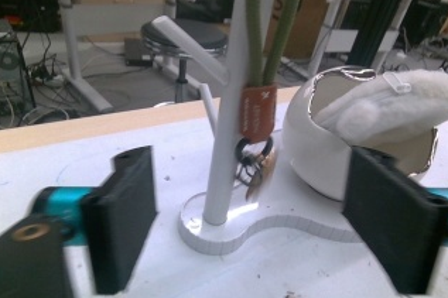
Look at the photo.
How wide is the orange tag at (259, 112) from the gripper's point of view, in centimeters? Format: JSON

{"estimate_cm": 2.2}

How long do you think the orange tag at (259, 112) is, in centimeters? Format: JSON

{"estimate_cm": 3.5}

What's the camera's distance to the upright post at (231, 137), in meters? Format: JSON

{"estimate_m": 0.203}

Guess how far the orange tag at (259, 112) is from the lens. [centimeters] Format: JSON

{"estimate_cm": 18.5}

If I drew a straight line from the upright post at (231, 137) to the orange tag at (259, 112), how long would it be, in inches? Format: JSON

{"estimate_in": 1.1}

